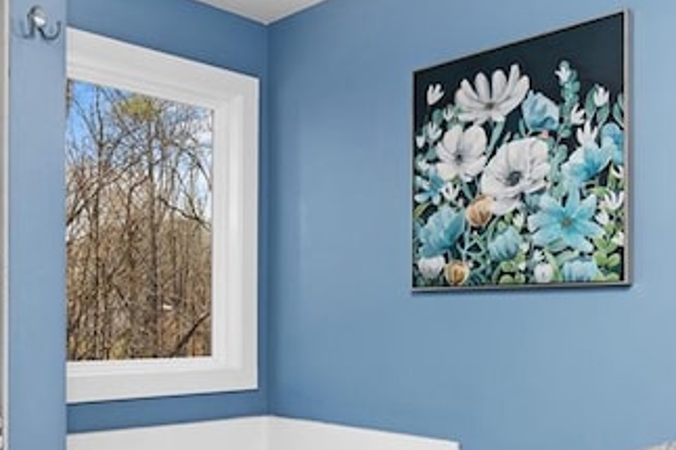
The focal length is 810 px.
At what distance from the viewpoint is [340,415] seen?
309 cm

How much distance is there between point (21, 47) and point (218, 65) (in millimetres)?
1630

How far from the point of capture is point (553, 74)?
2514 millimetres

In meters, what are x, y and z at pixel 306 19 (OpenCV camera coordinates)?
(-0.13, -0.82, 3.37)

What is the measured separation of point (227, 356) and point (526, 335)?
1317 mm

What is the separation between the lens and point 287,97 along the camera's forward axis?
11.3ft

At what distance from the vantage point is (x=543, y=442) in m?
2.46

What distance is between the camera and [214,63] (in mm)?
3336

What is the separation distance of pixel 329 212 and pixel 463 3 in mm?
918

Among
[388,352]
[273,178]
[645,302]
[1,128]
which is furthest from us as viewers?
[273,178]

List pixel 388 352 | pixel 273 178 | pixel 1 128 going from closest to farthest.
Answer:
pixel 1 128, pixel 388 352, pixel 273 178

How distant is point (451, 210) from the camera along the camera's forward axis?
2.76 meters

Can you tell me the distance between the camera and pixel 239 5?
334 centimetres

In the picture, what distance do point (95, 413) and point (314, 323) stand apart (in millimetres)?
924

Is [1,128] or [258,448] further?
[258,448]

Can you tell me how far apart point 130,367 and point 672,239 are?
1916mm

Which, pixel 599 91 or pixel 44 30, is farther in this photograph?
pixel 599 91

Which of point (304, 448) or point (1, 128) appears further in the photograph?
point (304, 448)

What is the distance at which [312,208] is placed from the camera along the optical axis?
329 cm

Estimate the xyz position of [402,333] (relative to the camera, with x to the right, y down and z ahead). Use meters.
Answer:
(0.23, 0.40, 2.90)

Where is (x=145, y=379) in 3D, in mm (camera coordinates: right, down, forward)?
(-725, 583, 2964)

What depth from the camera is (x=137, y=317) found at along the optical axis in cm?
305

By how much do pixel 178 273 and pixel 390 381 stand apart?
96cm
